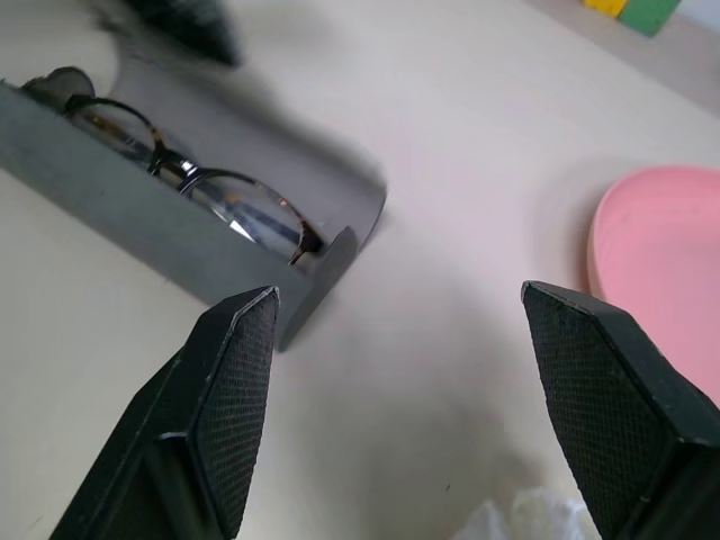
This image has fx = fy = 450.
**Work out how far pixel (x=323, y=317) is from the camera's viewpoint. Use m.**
0.176 m.

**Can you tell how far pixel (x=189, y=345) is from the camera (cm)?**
7.0 cm.

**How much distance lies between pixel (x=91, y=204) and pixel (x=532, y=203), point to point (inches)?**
8.2 in.

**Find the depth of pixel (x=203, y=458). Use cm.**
6.0 cm.

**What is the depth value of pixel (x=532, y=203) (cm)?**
23.7 cm.

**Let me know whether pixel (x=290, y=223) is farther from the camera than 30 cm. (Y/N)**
N.

